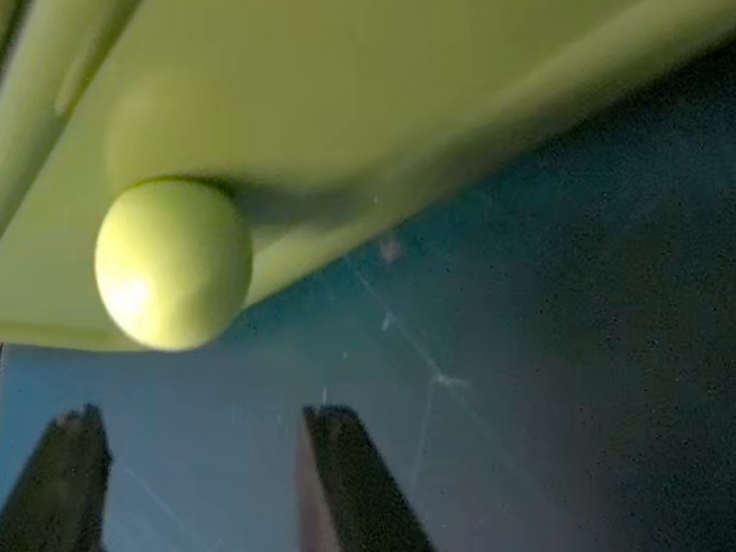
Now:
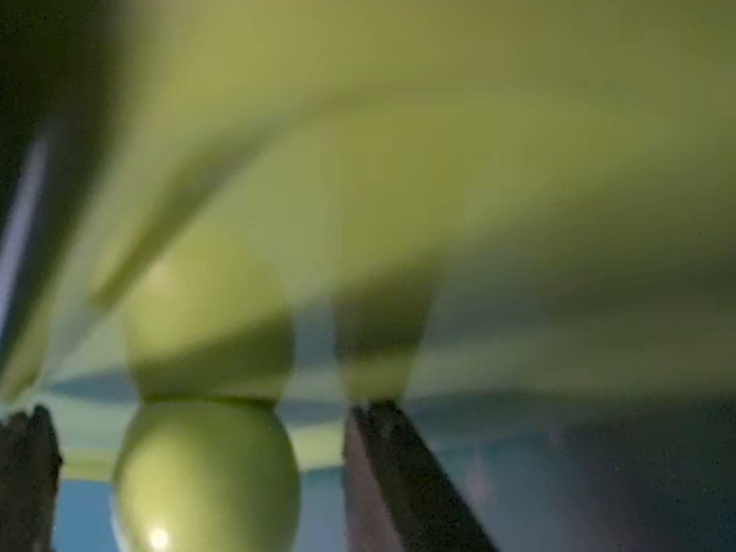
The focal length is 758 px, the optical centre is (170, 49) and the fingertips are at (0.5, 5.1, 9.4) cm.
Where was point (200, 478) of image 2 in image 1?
[168, 227]
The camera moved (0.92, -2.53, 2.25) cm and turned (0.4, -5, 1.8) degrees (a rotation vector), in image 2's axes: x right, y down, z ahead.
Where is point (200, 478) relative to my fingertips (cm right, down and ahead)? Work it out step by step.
In image 1: (168, 227)
Lens distortion: small
With the camera's turn undone = (168, 227) rotated by (-0.4, 5, -1.8) degrees = (240, 232)
Parallax in y = 232 − 478 = -246 px
Pixels from centre = 232 − 49 = 183 px
Depth = (focal length × move down − pixels from centre × move ahead) ÷ parallax = (758 × (-2.53) − 183 × 2.25) ÷ (-246) = (-1917.74 − 411.75) ÷ (-246) = -2329.49 ÷ (-246) = 9.5 cm
Right of the camera ≈ 0.4 cm
Down from the camera ≈ 5.0 cm
From the fingertips = (right, down, depth) − fingertips = (0.4, 5.0, 9.5) − (0.5, 5.1, 9.4) = (-0.1, -0.1, 0.1) cm
Between the fingers? yes
